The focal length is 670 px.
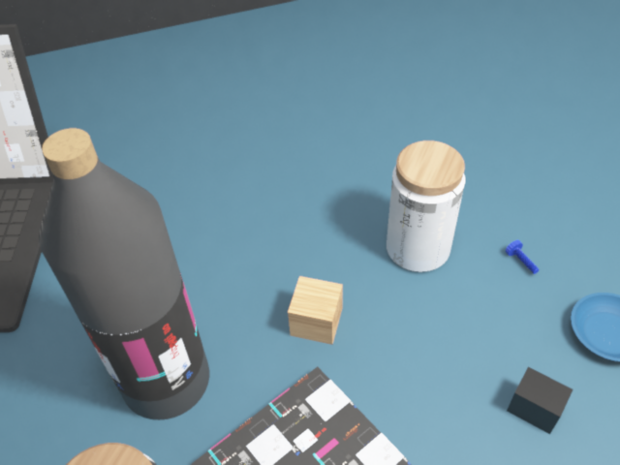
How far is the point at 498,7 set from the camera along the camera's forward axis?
3.419 feet

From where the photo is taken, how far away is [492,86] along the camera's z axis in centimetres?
92.0

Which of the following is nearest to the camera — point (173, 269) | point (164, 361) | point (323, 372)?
point (173, 269)

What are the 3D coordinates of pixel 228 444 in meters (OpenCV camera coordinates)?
(-0.073, 0.189, 0.592)

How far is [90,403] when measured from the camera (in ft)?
2.091

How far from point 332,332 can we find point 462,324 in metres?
0.135

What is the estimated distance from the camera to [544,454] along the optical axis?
0.594 meters

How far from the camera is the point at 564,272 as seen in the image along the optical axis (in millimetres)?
718

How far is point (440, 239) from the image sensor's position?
2.235ft

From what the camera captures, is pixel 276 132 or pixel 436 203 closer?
pixel 436 203

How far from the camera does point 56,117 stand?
2.991ft

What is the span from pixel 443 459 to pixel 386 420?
0.196 feet

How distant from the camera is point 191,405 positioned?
628 mm

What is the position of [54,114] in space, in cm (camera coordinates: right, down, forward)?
(-35.5, -16.4, 91.6)

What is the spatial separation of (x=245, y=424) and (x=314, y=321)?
11.6 cm

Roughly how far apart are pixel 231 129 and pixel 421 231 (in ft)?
1.099
